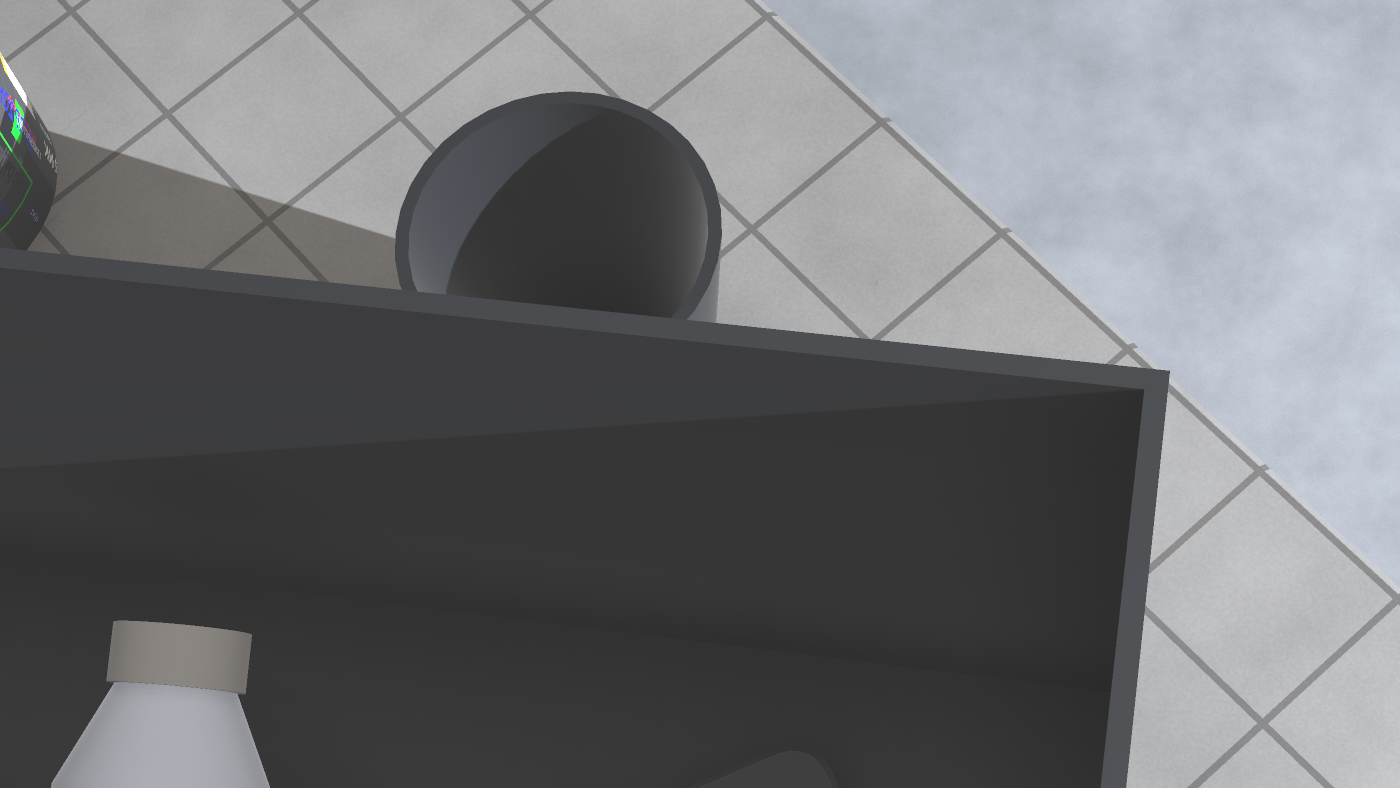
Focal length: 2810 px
Distance of point 831,517 from the lens, in inches? Roughly is fine. Tell me briefly.
Answer:
Point 831,517 lies at roughly 23 in from the camera.
Looking at this photo, what's the depth of point 188,533, in inches? Roughly is fine. Tell me briefly.
Answer:
Point 188,533 has a depth from the camera of 25 in.
Find the distance between point 773,738 and the camera. Use inches. Roughly is fine. Tell me briefly.
Answer:
Relative to the camera, point 773,738 sits at a depth of 25 in.
